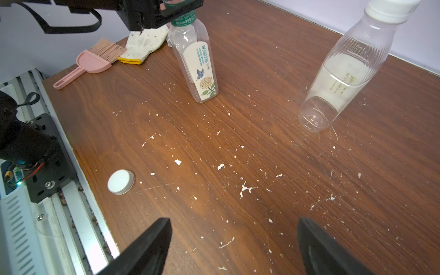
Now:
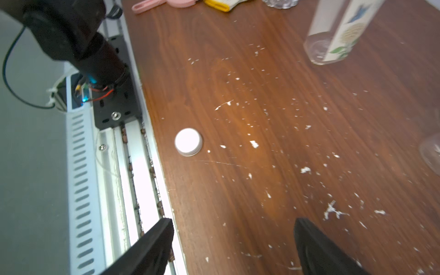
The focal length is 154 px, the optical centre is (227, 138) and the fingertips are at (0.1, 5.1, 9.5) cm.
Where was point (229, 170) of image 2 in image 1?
[160, 191]
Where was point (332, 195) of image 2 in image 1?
[243, 177]
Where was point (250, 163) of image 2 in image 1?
[177, 179]
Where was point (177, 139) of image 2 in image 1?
[109, 183]
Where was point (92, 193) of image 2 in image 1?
[36, 262]
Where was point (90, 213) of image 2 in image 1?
out of view
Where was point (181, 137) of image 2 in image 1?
[112, 180]
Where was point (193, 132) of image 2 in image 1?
[123, 171]
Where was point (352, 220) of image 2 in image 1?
[260, 190]
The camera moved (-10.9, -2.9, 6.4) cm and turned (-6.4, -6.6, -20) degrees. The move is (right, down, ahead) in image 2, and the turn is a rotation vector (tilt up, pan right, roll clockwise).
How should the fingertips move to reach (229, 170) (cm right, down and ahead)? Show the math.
Same point in image 1: (160, 191)
Lens distortion: small
With the camera's turn undone = (160, 191) rotated by (6.4, 6.6, 20) degrees = (171, 150)
Disparity in x = 171 − 229 = -58 px
Pixels from centre = 171 − 227 = -56 px
Depth = (focal length × move right − pixels from centre × move ahead) / disparity = (154 × (-10.9) − (-56) × 6.4) / (-58) = (-1678.6 − (-358.4)) / (-58) = -1320.2 / (-58) = 22.8 cm
Right of the camera ≈ 0.2 cm
Down from the camera ≈ 4.4 cm
Offset = (right, down, depth) − fingertips = (0.2, 4.4, 22.8) − (0.1, 5.1, 9.5) = (0.1, -0.7, 13.3) cm
Would the fingertips close on that exact spot? no
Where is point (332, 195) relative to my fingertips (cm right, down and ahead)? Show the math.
Same point in image 1: (243, 177)
Lens distortion: small
With the camera's turn undone = (243, 177) rotated by (6.4, 6.6, 20) degrees = (249, 166)
Disparity in x = 249 − 332 = -83 px
Pixels from centre = 249 − 227 = 22 px
Depth = (focal length × move right − pixels from centre × move ahead) / disparity = (154 × (-10.9) − 22 × 6.4) / (-83) = (-1678.6 − 140.8) / (-83) = -1819.4 / (-83) = 21.9 cm
Right of the camera ≈ 14.8 cm
Down from the camera ≈ 7.6 cm
Offset = (right, down, depth) − fingertips = (14.8, 7.6, 21.9) − (0.1, 5.1, 9.5) = (14.7, 2.5, 12.4) cm
Would the fingertips close on that exact spot? no
